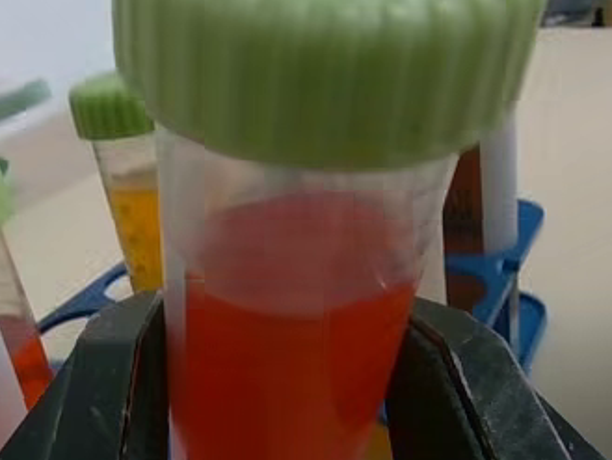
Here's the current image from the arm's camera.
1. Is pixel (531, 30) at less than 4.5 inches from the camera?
Yep
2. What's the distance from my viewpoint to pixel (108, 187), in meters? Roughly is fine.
Roughly 0.19 meters from the viewpoint.
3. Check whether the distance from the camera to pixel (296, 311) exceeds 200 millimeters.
Nope
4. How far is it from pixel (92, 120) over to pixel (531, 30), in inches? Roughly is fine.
~5 inches
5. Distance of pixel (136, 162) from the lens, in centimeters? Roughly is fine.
Somewhere near 18 centimeters.
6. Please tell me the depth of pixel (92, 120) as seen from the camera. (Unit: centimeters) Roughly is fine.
It's roughly 18 centimeters from the lens.
